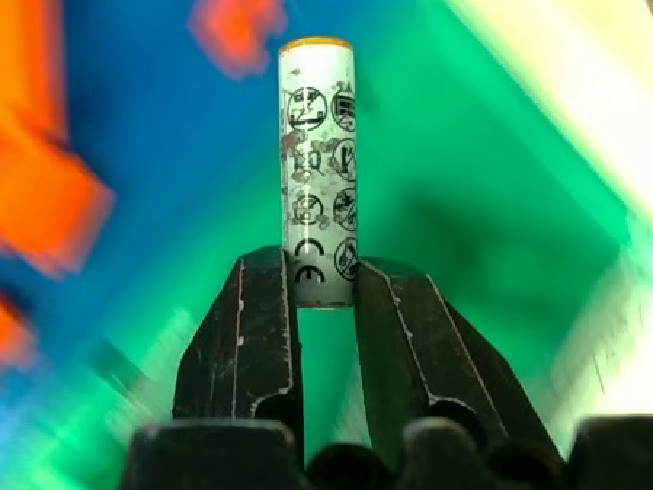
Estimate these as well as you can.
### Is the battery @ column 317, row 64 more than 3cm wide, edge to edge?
No

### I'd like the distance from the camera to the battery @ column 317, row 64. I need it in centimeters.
The depth is 10.4cm.

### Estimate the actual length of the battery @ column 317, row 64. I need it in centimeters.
It measures roughly 4.9cm.

